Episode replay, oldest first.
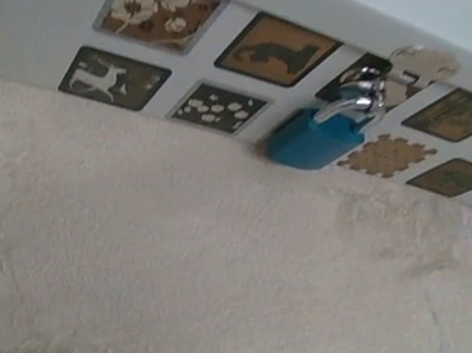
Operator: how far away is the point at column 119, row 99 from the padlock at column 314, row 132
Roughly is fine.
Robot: 7 centimeters
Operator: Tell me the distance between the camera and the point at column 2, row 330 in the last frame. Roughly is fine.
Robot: 16 centimeters
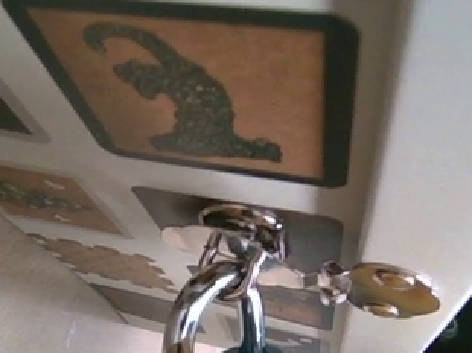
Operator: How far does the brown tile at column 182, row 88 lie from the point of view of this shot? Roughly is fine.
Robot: 6 centimeters
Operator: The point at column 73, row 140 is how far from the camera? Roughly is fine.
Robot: 7 centimeters
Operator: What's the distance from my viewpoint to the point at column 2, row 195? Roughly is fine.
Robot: 10 centimeters
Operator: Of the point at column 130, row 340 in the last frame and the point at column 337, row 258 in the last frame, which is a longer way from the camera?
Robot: The point at column 130, row 340 in the last frame
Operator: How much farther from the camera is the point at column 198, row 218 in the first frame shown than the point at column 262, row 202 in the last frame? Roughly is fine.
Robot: 13 centimeters
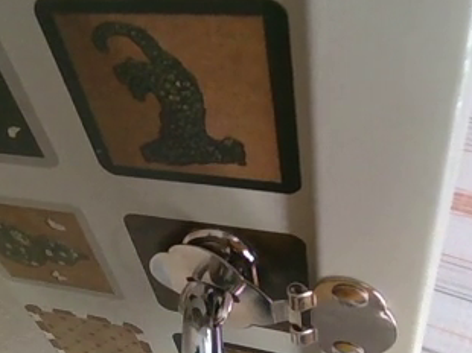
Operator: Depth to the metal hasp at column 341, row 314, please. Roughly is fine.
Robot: 9 centimeters
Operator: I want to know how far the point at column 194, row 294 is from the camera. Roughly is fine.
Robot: 9 centimeters
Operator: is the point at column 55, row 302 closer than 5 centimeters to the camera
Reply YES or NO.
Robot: NO
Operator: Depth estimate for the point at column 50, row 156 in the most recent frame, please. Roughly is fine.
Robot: 8 centimeters
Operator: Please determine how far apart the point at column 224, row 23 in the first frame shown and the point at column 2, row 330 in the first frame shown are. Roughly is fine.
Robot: 10 centimeters
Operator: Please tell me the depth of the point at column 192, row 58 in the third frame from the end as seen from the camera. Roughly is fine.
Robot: 17 centimeters
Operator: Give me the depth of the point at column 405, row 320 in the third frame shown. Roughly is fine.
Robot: 8 centimeters
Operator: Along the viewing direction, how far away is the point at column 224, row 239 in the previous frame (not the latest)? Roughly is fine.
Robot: 9 centimeters
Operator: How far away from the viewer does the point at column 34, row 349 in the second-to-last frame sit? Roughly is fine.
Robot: 13 centimeters
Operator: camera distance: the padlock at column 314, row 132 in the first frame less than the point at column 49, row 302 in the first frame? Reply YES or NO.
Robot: NO
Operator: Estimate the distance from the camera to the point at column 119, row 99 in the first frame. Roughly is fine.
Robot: 19 centimeters
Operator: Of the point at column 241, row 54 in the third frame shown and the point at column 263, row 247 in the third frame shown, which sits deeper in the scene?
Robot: The point at column 263, row 247 in the third frame shown
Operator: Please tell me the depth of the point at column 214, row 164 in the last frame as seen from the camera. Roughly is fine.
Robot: 8 centimeters
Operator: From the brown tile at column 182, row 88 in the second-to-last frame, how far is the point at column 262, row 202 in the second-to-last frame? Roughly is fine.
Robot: 2 centimeters
